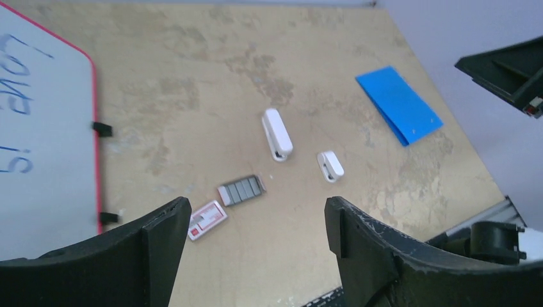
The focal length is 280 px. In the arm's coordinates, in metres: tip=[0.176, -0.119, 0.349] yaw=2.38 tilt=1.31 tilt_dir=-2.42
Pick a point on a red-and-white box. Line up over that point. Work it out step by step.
Red-and-white box: at (210, 214)
Going straight down, the gripper lands at: (207, 264)
Offset right in the picture ≈ -0.004 m
Offset up in the picture ≈ 0.076 m
Picture right, in the arm's axes = (cos(yaw), sin(yaw)) = (cos(2.38), sin(2.38)) = (-0.724, 0.690)
Picture up, in the arm's axes = (-sin(yaw), cos(yaw)) = (-0.690, -0.724)
Move = offset right · picture right + offset up · picture up = -0.004 · (-0.724, 0.690) + 0.076 · (-0.690, -0.724) = (-0.050, -0.058) m
Target = tip + move = (0.176, -0.119) + (-0.050, -0.058) = (0.126, -0.177) m
Distance to move = √((-0.050)² + (-0.058)²) = 0.077 m
Lined up before moving (within 0.02 m)? 0.077 ≥ 0.02, so no
